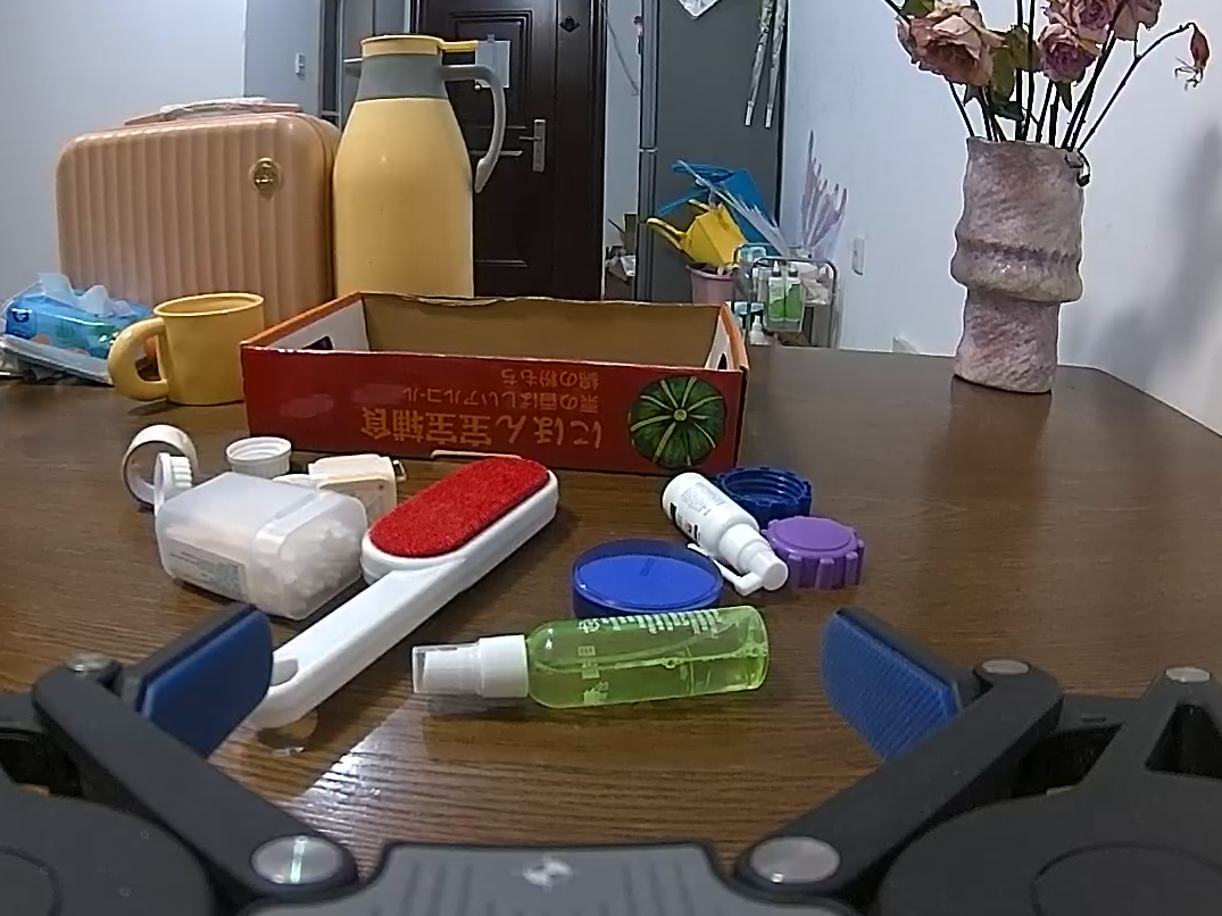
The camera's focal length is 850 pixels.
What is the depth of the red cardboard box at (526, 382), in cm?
54.1
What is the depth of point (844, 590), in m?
0.38
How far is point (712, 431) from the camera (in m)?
0.50
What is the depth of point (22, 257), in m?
2.98
